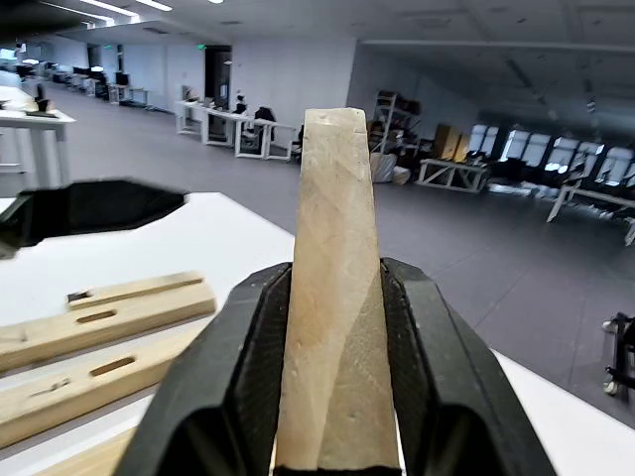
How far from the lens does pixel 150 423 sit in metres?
0.05

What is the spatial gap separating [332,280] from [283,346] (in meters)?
0.02

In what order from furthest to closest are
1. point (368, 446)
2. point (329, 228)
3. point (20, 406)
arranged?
point (20, 406), point (329, 228), point (368, 446)

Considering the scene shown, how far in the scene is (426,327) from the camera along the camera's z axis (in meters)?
0.06

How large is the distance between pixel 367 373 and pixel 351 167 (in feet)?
0.23

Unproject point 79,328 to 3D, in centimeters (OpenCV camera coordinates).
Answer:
(-22.3, 6.8, 27.0)

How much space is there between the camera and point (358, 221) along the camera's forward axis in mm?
99

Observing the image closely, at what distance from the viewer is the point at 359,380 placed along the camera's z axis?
7.4 centimetres

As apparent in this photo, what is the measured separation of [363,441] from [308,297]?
37 millimetres

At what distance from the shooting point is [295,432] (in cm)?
7.1

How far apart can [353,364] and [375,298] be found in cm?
1.9

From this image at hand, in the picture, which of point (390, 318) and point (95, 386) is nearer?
point (390, 318)

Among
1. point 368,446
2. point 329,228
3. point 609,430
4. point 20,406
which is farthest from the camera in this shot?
point 609,430

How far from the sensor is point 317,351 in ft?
0.25

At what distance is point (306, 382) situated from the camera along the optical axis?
0.245 ft

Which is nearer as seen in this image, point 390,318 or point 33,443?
point 390,318

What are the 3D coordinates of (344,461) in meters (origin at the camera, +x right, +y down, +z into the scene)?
(0.003, 0.047, 0.068)

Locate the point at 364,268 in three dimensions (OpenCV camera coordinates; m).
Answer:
(0.011, 0.005, 0.090)

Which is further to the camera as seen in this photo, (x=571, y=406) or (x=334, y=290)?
(x=571, y=406)

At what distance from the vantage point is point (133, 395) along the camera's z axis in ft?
0.79

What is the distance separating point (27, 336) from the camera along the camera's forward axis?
0.25 m

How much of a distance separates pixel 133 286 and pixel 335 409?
339 mm

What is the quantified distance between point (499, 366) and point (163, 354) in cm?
26.9
